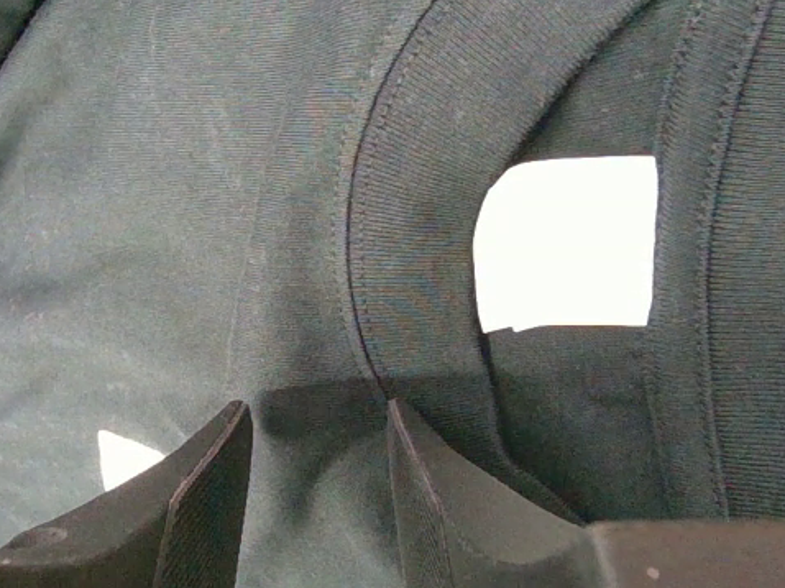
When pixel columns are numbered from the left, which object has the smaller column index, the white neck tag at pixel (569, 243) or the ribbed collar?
The ribbed collar
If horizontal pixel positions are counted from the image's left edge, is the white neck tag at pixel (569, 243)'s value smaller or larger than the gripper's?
Larger
